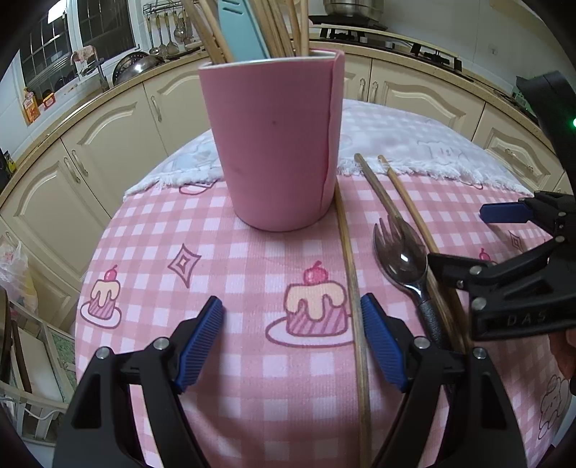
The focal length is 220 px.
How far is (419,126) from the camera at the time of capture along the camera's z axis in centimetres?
25.7

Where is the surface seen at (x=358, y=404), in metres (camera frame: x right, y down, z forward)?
(0.034, 0.083, 0.086)

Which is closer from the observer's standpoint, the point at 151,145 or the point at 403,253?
the point at 403,253

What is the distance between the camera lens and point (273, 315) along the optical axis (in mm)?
118

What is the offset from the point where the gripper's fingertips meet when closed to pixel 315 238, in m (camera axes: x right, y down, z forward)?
(0.017, -0.036, 0.018)

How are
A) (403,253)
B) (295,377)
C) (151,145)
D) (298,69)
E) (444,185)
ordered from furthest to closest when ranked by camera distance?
(151,145) → (444,185) → (403,253) → (295,377) → (298,69)

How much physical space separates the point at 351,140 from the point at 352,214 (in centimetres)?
11.2

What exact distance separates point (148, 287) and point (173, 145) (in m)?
1.092

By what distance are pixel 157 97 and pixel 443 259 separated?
1138 millimetres

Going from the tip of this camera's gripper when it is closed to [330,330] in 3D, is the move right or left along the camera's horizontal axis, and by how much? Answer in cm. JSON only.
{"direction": "right", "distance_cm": 2.2}

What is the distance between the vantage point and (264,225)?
0.148 metres

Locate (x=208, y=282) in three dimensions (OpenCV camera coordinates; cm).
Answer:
(-5.1, 2.6, 13.1)

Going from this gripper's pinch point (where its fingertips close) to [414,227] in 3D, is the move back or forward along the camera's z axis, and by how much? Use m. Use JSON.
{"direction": "forward", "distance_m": 0.019}

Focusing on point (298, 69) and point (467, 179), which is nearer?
point (298, 69)

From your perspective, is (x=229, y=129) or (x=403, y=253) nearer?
(x=229, y=129)

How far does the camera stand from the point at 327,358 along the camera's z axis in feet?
0.338

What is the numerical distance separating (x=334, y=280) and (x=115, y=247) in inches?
7.10

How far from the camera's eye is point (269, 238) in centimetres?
15.0

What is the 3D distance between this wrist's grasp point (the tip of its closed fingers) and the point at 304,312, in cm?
1.5

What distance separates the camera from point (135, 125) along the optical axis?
70.6cm

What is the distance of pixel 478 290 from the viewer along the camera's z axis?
0.071 metres

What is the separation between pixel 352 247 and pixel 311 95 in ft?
0.317

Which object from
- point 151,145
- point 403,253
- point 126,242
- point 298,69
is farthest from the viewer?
point 151,145

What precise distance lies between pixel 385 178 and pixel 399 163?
0.030 metres

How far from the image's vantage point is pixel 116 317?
0.113 metres

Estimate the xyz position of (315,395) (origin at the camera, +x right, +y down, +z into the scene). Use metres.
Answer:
(0.013, 0.077, 0.091)

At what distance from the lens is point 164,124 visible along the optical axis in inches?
32.77
